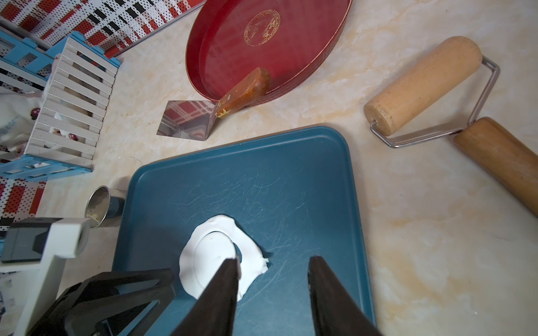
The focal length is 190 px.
### From the camera's view, does putting your hand on the left side of the roller at (486, 142) and pushing move the roller at (486, 142) toward the ragged white dough at (210, 247)?
A. no
B. yes
A

### Which direction, left or right, in the camera's frame, would you tell someone to slide the ragged white dough at (210, 247) so it sits level with the gripper side to side?
A. right
B. left
A

### Would it be a mistake to say the ragged white dough at (210, 247) is farther from the camera than the roller at (486, 142)?
A. no
B. yes
A

